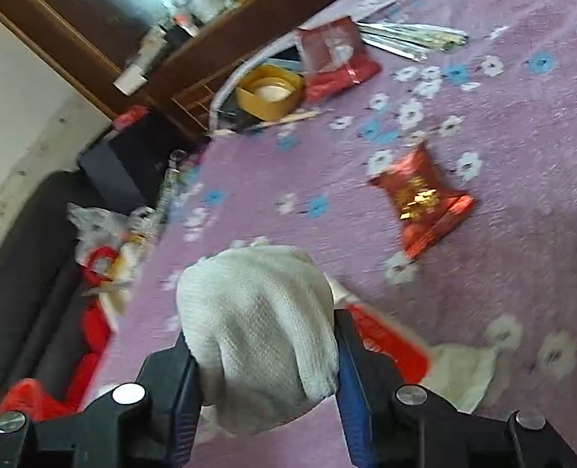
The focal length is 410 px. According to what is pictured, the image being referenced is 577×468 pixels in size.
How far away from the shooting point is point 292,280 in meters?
0.11

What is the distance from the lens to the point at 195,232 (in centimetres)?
43.9

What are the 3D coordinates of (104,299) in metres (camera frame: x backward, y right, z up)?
(-1.052, -0.513, -0.190)

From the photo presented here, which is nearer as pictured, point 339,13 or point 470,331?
point 470,331

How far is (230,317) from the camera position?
9.8 centimetres

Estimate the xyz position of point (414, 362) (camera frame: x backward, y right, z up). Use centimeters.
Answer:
(-17.6, 5.9, -6.0)

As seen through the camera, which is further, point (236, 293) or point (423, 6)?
point (423, 6)

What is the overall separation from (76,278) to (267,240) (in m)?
1.12

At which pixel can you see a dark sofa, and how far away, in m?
(14, 326), 1.075 m

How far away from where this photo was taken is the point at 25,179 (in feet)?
4.48

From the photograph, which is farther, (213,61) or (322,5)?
(213,61)

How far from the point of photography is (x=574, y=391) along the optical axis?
5.20 inches

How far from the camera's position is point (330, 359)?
10.3 centimetres

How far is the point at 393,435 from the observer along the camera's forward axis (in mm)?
73

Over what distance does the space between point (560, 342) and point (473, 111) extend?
0.18m

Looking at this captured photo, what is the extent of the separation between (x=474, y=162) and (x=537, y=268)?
9.1cm

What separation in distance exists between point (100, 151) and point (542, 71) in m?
1.21

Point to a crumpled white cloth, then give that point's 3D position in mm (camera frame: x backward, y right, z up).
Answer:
(264, 331), at (-100, -6, -25)

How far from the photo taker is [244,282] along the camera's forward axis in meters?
0.10

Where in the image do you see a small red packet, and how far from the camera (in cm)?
(423, 202), 22.5 cm
